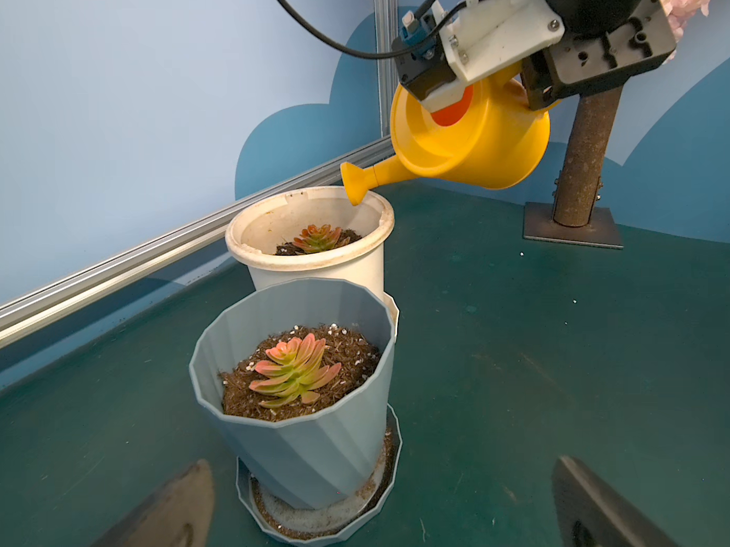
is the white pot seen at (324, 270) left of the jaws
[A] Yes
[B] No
[A]
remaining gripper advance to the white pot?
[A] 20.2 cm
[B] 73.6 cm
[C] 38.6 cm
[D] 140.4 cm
[A]
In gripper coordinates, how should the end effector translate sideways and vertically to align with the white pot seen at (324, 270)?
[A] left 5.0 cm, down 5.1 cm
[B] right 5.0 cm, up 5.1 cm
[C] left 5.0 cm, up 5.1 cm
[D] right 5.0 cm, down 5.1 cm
[A]
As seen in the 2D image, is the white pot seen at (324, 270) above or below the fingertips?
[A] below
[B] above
[B]
